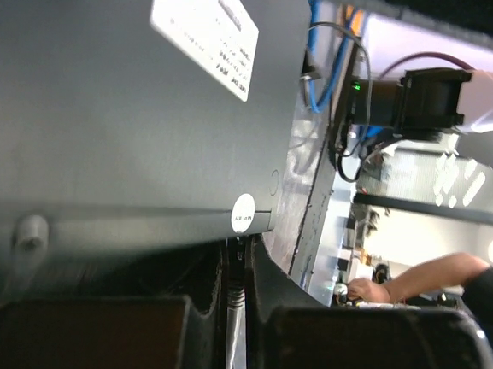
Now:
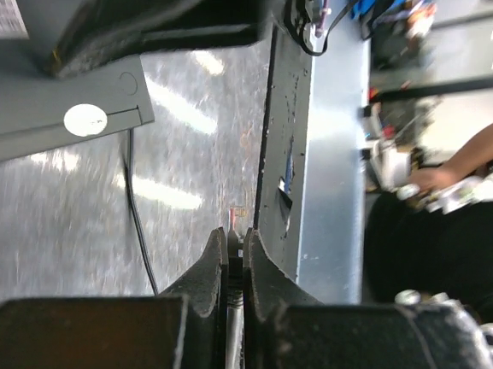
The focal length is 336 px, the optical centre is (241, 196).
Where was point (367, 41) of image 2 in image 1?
[361, 159]
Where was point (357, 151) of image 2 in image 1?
[336, 260]
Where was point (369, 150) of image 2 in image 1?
[347, 262]
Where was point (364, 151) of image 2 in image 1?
[341, 261]
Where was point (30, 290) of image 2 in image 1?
out of view
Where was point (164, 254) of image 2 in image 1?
out of view
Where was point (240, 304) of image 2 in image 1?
moved
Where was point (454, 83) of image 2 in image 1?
[402, 200]
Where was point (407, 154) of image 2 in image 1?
[370, 267]
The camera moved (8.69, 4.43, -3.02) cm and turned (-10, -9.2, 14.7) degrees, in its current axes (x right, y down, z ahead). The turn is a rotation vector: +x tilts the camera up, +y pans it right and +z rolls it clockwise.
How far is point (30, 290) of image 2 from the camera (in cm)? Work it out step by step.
In image 1: out of view, so can't triangulate
Estimated depth ≈ 14.5 cm
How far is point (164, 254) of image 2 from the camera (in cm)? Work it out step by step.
In image 1: out of view, so can't triangulate
Estimated depth ≈ 22.0 cm
